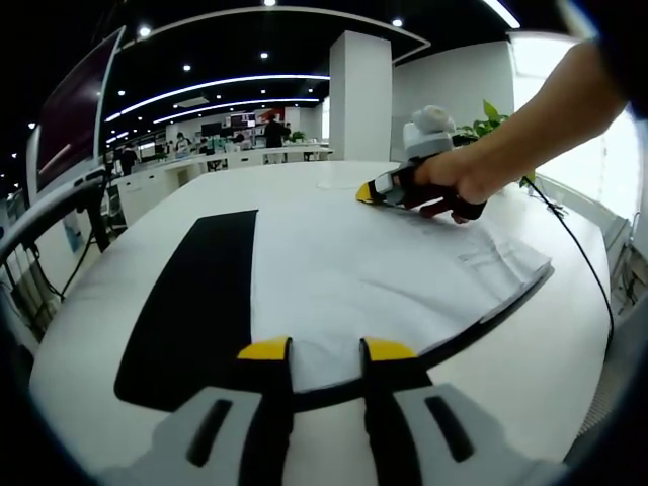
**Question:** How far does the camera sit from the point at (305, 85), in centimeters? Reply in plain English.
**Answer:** From the viewpoint of this photo, the point at (305, 85) is 505.2 cm away.

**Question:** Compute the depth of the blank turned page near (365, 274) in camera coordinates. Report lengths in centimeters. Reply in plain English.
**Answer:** Along the camera's viewing axis, the blank turned page near (365, 274) is 18.0 cm out.

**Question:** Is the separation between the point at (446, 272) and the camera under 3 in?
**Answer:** No

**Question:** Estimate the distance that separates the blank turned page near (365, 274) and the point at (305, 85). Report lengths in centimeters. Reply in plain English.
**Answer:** distance from the blank turned page near (365, 274) to the point at (305, 85) is roughly 680.8 cm

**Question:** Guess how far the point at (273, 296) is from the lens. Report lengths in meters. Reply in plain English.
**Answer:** Along the camera's viewing axis, the point at (273, 296) is 0.160 m out.

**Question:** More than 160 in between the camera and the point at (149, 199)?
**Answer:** No

